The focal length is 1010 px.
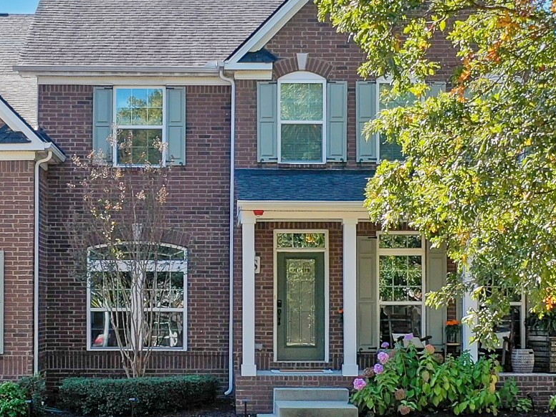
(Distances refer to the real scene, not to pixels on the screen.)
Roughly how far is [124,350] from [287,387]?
300cm

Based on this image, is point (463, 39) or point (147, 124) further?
point (147, 124)

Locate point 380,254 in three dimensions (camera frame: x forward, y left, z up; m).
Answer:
(17.66, -1.76, -0.79)

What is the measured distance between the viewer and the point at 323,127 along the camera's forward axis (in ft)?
56.6

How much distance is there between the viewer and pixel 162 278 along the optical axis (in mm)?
17769

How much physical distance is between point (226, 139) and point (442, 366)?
5416 millimetres

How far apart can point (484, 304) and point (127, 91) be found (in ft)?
33.1

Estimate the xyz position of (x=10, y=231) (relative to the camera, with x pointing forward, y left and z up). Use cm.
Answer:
(1630, 435, -38)

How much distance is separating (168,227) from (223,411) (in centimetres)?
326

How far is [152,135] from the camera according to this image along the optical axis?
17.7 m

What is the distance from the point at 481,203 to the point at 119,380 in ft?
29.1

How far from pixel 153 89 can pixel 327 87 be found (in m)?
3.07

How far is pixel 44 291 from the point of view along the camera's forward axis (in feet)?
57.2

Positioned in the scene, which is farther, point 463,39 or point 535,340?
point 535,340

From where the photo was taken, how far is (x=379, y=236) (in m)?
17.5

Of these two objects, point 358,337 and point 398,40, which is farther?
point 358,337

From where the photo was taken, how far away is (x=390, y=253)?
57.8 feet

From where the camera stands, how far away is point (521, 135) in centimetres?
813

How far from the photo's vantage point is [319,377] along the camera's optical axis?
51.9ft

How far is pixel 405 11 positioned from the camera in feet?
28.6

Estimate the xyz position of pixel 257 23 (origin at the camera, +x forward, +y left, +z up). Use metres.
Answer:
(19.19, 0.39, 3.53)
